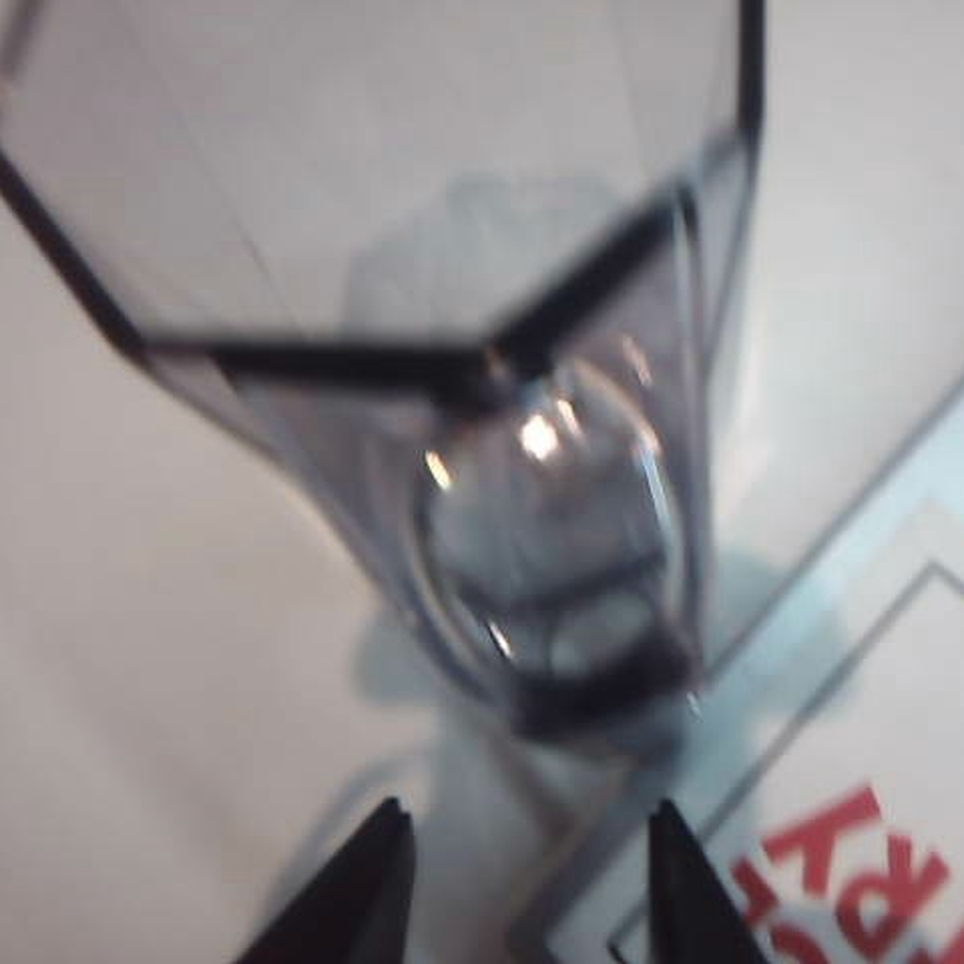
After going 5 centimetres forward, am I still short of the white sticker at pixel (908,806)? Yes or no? no
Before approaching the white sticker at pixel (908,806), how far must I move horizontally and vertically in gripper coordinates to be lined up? 5.1 centimetres right; 3.0 centimetres down
